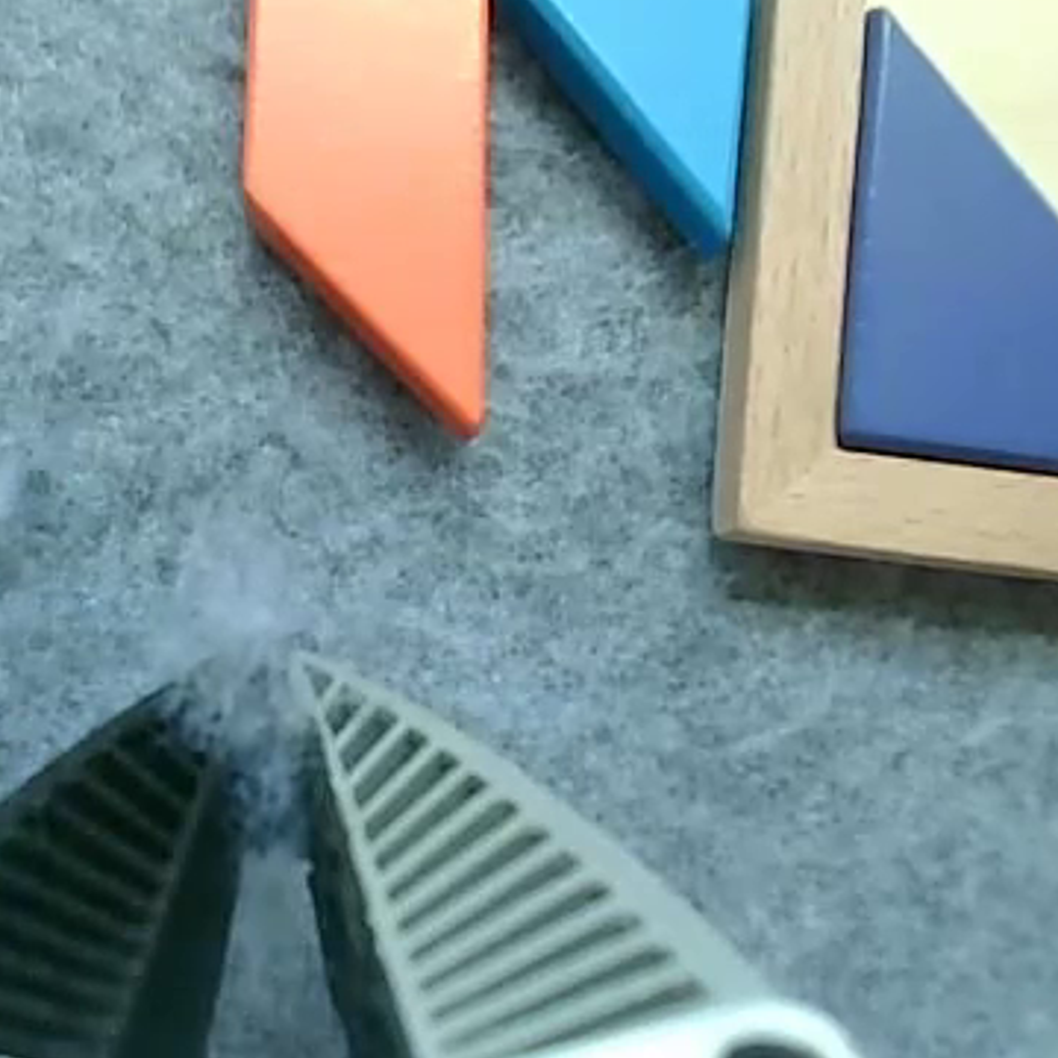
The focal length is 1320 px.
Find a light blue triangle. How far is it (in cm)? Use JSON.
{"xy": [633, 13], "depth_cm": 13.9}
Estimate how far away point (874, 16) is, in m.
0.14
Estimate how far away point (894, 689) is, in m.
0.14
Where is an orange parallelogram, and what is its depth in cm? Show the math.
Position in the image: (365, 101)
Opposite edges: (248, 102), (486, 102)
Apparent size = 486 − 248 = 238 px
Actual size ≈ 2.4 cm
Distance = focal length × actual size ÷ apparent size = 1320 × 2.4 ÷ 238 = 13.3 cm
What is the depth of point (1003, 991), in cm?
13.5
